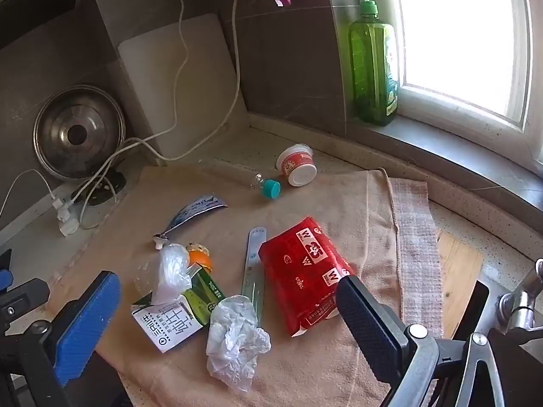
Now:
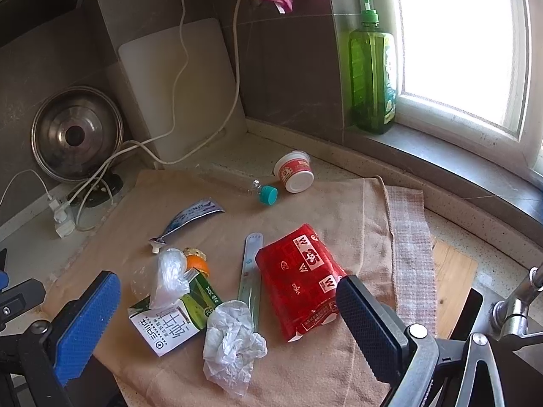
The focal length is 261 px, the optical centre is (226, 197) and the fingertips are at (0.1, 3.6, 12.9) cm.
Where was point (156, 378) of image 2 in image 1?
[160, 375]
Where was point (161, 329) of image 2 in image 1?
[164, 325]
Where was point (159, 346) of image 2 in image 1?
[162, 342]
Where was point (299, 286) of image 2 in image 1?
[303, 280]
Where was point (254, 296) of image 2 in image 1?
[257, 291]
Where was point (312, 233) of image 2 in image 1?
[315, 226]
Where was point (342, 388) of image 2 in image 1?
[348, 383]
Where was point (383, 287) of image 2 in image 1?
[388, 280]
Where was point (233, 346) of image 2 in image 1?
[236, 341]
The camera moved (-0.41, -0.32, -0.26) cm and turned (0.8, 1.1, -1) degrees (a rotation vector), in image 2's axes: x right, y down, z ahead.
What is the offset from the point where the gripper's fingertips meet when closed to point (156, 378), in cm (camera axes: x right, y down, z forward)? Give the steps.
Match in image 1: (160, 375)
Lens distortion: too large to triangulate
Depth by eye: about 25.1 cm
Right of the camera: about -8.5 cm
Down from the camera: about 22.0 cm
Offset = (right, down, depth) - fingertips = (-8.5, 22.0, 25.1) - (0.1, 3.6, 12.9) = (-8.6, 18.4, 12.2) cm
Between the fingers? no
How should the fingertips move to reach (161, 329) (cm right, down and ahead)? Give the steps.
Match in image 1: (164, 325)
Lens distortion: too large to triangulate
Depth by eye: about 27.6 cm
Right of the camera: about -7.8 cm
Down from the camera: about 15.7 cm
Offset = (right, down, depth) - fingertips = (-7.8, 15.7, 27.6) - (0.1, 3.6, 12.9) = (-7.9, 12.1, 14.7) cm
Between the fingers? no
